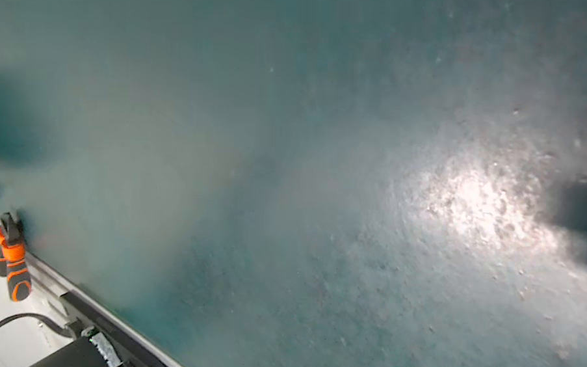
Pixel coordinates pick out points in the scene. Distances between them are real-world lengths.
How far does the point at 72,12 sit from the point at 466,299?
250mm

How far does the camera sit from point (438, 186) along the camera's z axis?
0.13 meters

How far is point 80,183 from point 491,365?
320mm

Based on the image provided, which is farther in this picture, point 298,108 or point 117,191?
point 117,191

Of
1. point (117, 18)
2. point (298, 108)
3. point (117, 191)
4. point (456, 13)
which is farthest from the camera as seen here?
point (117, 191)

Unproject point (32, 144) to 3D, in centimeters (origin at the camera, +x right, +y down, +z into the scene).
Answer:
(-20.7, -3.0, 41.7)

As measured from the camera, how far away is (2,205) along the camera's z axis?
593 millimetres

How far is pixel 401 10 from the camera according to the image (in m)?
0.12

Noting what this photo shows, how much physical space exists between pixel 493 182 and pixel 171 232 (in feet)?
0.70

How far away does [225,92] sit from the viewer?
19.2 centimetres

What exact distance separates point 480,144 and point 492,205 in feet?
0.06

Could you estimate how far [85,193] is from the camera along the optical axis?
14.46 inches

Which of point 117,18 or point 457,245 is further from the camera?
point 117,18

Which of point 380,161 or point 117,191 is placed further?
point 117,191

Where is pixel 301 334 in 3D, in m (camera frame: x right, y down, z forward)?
(0.006, 0.069, 0.217)

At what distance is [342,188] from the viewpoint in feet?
0.52

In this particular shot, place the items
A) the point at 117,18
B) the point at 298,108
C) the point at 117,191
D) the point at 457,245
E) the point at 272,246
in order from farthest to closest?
the point at 117,191 > the point at 117,18 > the point at 272,246 > the point at 298,108 > the point at 457,245

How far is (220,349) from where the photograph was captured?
297 mm

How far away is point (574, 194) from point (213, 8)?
0.469 feet

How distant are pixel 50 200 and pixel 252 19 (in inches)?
13.64

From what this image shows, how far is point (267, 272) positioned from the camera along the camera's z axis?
0.22m

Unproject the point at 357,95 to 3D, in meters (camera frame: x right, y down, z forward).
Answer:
(0.022, -0.026, 0.140)

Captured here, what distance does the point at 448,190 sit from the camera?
12.5 centimetres
